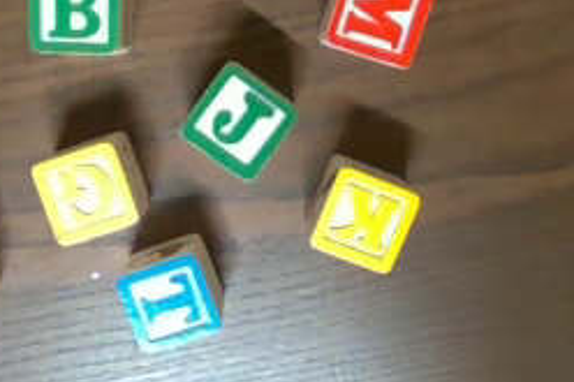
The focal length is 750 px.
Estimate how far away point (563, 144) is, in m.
0.284
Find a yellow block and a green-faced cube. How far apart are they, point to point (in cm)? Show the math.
Yellow block: at (364, 223), depth: about 25.9 cm
Green-faced cube: at (239, 121), depth: about 25.5 cm
Difference in the image plane: about 5.5 cm
Depth difference = 25.9 - 25.5 = 0.4 cm
Straight-line distance = sqrt(difference in the image plane^2 + depth difference^2) = sqrt(5.5^2 + 0.4^2) = 5.5 cm
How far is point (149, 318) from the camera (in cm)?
26.7
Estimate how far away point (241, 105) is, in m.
0.254
